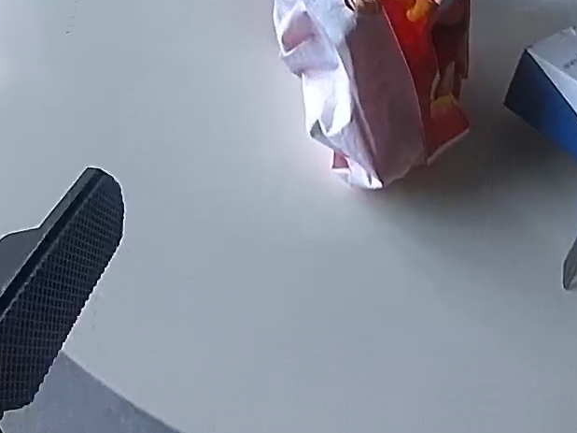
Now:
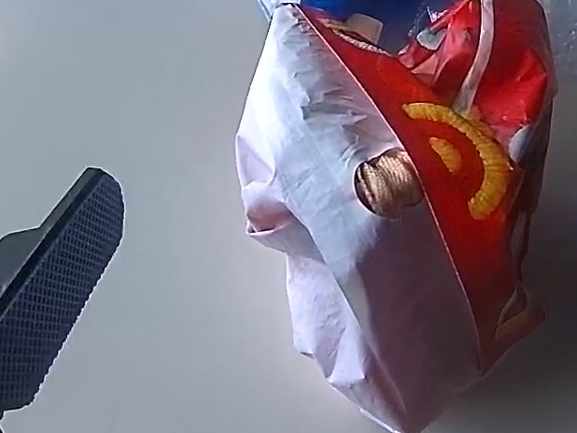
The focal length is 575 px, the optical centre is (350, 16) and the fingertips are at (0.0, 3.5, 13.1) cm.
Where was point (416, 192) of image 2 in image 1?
[377, 5]
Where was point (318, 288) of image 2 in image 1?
[322, 81]
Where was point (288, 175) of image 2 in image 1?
out of view
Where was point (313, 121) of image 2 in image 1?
out of view
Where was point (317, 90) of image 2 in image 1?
out of view
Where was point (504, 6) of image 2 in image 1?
out of view
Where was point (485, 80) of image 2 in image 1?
out of view
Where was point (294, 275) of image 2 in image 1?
[298, 82]
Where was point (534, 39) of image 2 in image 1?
out of view
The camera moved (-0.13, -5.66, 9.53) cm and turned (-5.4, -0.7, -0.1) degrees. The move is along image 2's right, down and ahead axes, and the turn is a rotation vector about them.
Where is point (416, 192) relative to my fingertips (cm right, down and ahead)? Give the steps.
Match in image 1: (377, 5)
Lens distortion: small
Without the rotation = (377, 5) rotated by (5.4, 0.7, 0.1) degrees = (384, -49)
Shift in y = -49 - 192 = -241 px
Pixels from centre = -49 - 16 = -65 px
Depth = (focal length × move down - pixels from centre × move ahead) / shift = (575 × (-5.66) - (-65) × 9.53) / (-241) = (-3254.5 - (-619.45)) / (-241) = -2635.05 / (-241) = 10.9 cm
Right of the camera ≈ 1.3 cm
Down from the camera ≈ 3.5 cm
Offset = (right, down, depth) - fingertips = (1.3, 3.5, 10.9) - (0.0, 3.5, 13.1) = (1.3, 0.0, -2.2) cm
Between the fingers? yes
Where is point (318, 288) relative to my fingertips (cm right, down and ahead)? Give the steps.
Match in image 1: (322, 81)
Lens distortion: too large to triangulate
Depth ≈ 11.2 cm
Right of the camera ≈ -0.7 cm
Down from the camera ≈ 5.8 cm
Offset = (right, down, depth) - fingertips = (-0.7, 5.8, 11.2) - (0.0, 3.5, 13.1) = (-0.7, 2.3, -1.9) cm
Between the fingers? maybe
